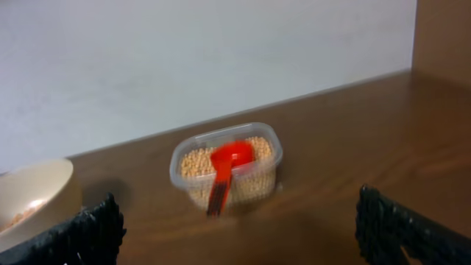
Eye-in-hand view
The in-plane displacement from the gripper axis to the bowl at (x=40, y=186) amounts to 0.304m to the left and 0.161m down.
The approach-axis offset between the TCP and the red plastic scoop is 0.235m.
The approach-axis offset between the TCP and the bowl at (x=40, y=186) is 0.226m.
